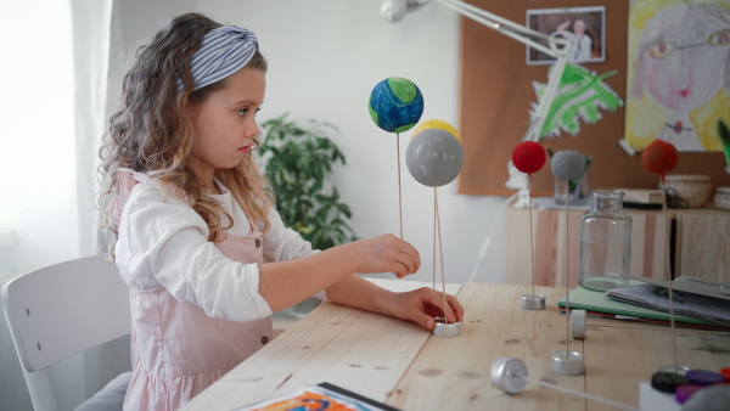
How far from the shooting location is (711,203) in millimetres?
2266

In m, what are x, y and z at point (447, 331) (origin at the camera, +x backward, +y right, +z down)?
(-0.94, 0.13, 0.20)

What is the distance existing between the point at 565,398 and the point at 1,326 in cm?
155

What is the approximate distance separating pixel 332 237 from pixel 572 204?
0.98 metres

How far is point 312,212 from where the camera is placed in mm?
2777

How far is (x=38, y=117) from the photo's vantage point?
5.65 ft

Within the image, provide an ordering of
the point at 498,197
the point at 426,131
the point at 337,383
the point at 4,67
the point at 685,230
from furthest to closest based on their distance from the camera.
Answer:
the point at 498,197 > the point at 685,230 > the point at 4,67 > the point at 426,131 > the point at 337,383

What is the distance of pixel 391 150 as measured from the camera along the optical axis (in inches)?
106

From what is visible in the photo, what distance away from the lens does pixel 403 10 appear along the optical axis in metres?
2.58

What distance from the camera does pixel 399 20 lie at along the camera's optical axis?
2596mm

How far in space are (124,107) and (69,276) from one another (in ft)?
1.22

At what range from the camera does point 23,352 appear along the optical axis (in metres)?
1.08

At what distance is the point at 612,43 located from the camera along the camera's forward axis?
238 cm

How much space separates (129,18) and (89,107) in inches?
24.7

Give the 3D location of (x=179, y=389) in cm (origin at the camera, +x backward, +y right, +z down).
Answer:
(-106, -33, 33)

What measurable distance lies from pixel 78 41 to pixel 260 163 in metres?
1.00

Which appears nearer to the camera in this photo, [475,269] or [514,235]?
[514,235]

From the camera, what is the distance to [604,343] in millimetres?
896

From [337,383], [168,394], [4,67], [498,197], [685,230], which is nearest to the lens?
[337,383]

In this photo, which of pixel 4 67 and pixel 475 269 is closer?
pixel 4 67

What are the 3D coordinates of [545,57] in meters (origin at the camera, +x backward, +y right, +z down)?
(-2.45, 0.74, -0.60)

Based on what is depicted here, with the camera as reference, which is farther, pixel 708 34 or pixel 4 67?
pixel 708 34

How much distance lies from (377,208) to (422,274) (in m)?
0.36
